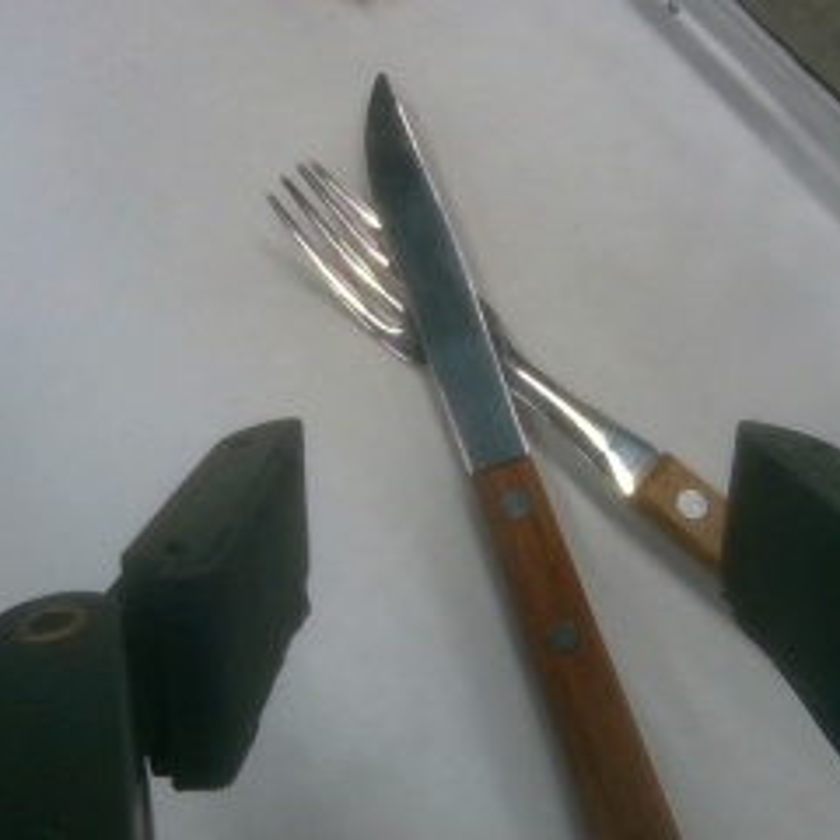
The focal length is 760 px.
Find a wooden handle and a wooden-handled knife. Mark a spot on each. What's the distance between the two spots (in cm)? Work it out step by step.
Wooden handle: pixel (526, 516), depth ≈ 15.1 cm
Wooden-handled knife: pixel (621, 796), depth ≈ 13.4 cm
Offset in the image plane ≈ 5.0 cm
Depth offset = 15.1 - 13.4 = 1.7 cm
Total distance = √(offset in the image plane² + depth offset²) = √(5.0² + 1.7²) = 5.3 cm
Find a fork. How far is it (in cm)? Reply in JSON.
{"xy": [645, 474], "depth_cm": 15.5}
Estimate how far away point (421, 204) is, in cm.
18.1
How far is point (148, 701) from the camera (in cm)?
6.8
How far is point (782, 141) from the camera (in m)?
0.197
